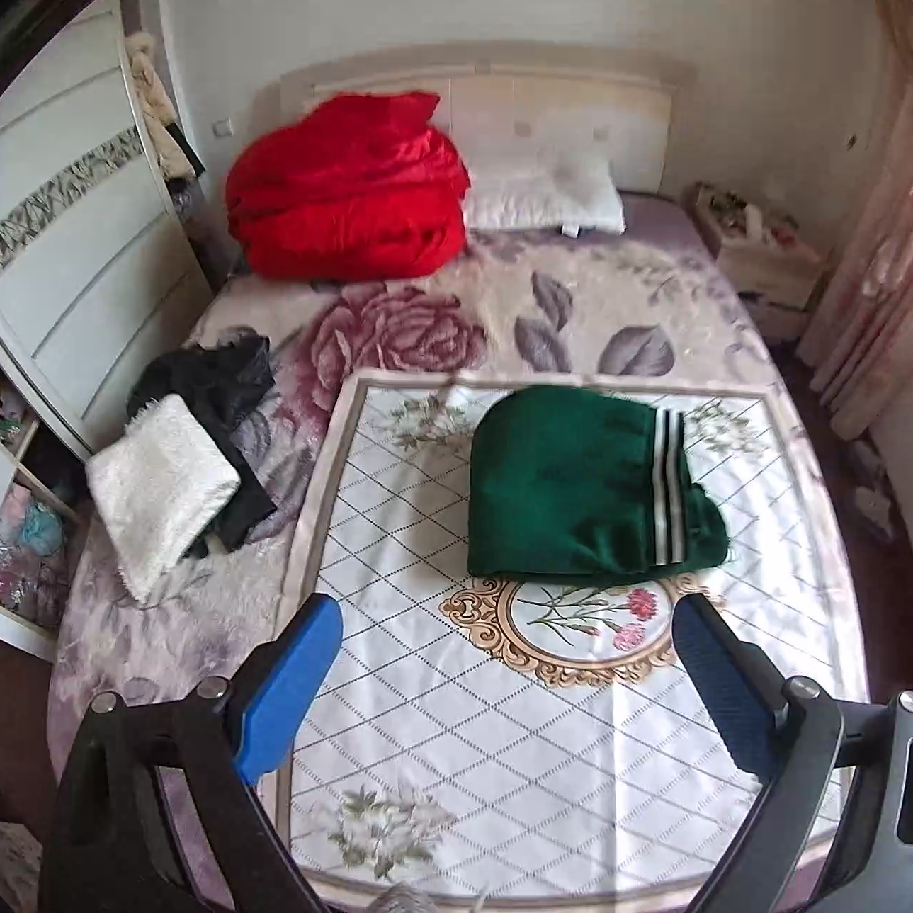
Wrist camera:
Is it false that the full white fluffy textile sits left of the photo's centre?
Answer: No
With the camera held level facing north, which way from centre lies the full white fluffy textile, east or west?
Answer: West
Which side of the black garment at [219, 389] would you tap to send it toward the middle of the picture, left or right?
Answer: Left
